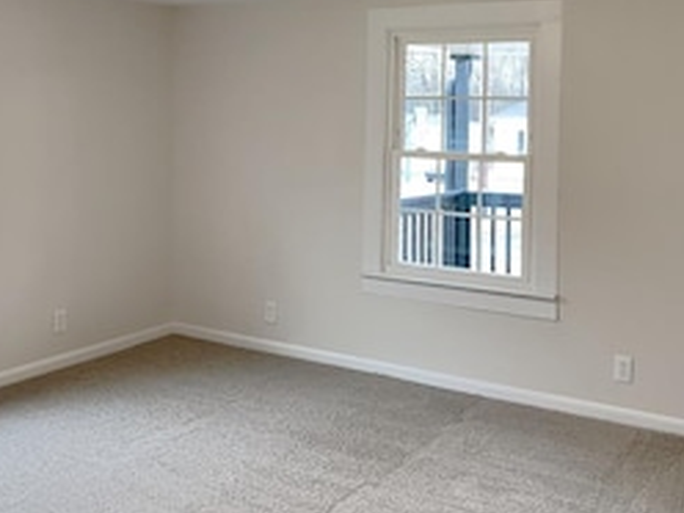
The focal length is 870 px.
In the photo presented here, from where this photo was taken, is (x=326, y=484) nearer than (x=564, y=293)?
Yes

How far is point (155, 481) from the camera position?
11.9ft

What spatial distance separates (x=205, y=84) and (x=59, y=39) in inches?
37.5

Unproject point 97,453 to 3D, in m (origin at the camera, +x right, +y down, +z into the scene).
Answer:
(-1.04, 0.85, 3.94)

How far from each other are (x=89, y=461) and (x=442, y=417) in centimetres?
164

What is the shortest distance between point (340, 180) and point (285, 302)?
86 centimetres

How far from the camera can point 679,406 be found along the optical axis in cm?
408

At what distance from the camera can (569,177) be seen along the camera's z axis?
4289 mm

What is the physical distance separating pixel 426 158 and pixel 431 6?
0.83m

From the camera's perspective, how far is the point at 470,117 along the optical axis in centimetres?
470

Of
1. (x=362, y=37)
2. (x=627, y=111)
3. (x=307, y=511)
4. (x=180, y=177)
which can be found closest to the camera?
(x=307, y=511)

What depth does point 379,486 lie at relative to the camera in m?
3.56

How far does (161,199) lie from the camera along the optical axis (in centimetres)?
583

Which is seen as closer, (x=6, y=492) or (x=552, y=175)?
(x=6, y=492)

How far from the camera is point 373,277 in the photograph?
5.02 m

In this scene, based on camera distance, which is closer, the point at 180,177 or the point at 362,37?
the point at 362,37

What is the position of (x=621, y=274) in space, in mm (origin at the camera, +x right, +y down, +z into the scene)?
(1382, 87, 4193)

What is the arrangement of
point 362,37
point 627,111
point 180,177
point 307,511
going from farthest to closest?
point 180,177
point 362,37
point 627,111
point 307,511

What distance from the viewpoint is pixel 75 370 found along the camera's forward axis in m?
5.20

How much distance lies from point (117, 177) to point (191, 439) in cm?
204

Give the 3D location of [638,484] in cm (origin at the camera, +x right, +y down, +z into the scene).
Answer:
(122, 93, 353)

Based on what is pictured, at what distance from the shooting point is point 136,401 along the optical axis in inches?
182

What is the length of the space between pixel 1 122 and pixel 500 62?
8.74 feet
